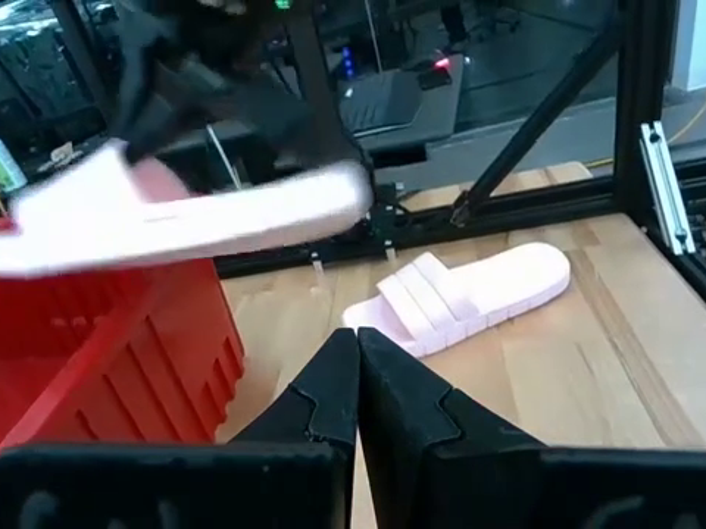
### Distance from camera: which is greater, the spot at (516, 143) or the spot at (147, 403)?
Between the spot at (516, 143) and the spot at (147, 403), the one lying at greater depth is the spot at (516, 143).

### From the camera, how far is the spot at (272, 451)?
In this image, the depth of the spot at (272, 451) is roughly 0.034 metres.

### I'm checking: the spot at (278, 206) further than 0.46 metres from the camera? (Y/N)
N.

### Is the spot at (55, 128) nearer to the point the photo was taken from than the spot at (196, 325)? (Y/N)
N.

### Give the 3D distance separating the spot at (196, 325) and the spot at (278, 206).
Taking depth into account, the spot at (196, 325) and the spot at (278, 206) are 0.221 metres apart.

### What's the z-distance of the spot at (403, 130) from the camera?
The spot at (403, 130) sits 0.937 metres from the camera.

